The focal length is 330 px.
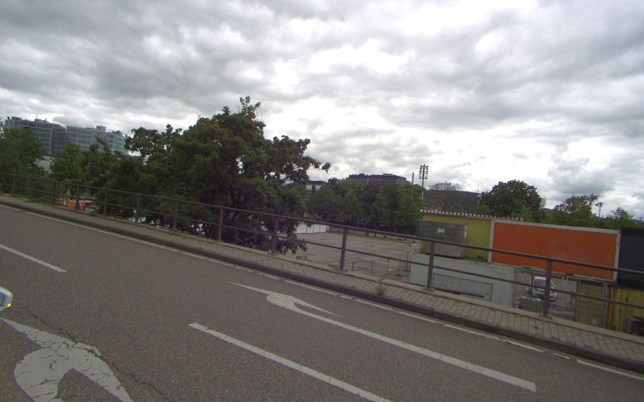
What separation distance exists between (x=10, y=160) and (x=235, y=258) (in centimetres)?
3203

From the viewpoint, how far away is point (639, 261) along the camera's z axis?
16.8 meters

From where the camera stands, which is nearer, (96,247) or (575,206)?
(96,247)

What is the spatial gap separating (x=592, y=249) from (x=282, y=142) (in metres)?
17.3

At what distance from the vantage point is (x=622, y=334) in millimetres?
16843

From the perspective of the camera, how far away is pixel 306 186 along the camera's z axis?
1734 cm

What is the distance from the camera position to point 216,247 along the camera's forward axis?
9048 millimetres

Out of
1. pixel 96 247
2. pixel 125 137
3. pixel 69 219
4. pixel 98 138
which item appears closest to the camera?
pixel 96 247

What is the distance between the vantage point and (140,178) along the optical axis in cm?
1308

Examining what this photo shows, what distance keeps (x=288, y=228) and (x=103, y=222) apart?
809cm

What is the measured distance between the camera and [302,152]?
16.1 m

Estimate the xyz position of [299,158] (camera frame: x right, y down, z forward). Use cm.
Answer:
(-103, -206, 1389)

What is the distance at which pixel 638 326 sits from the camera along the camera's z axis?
15330 mm

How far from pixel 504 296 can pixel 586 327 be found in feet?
13.3

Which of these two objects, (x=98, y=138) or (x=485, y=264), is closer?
(x=98, y=138)

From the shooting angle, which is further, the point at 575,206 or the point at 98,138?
the point at 575,206

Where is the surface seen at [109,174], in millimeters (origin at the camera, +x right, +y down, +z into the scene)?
(-8945, -1430, 13843)

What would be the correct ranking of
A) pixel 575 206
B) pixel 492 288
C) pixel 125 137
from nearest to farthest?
pixel 125 137 < pixel 492 288 < pixel 575 206

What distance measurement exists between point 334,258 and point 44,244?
32.0 metres

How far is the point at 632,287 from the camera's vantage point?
16847mm

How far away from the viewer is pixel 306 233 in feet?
236

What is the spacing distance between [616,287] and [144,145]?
2450cm

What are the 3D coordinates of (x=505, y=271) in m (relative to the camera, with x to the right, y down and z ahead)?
(10.78, 3.52, 19.61)
